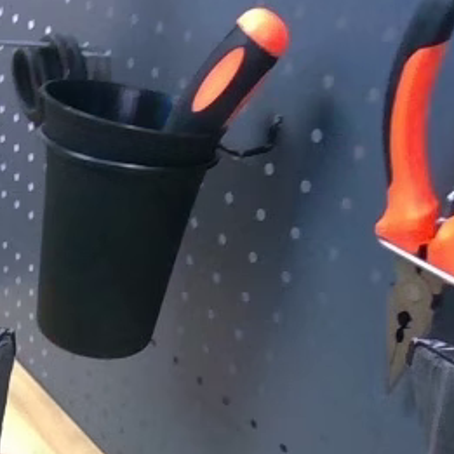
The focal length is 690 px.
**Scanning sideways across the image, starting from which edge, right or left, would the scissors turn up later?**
left

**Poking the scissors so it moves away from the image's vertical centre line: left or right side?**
left

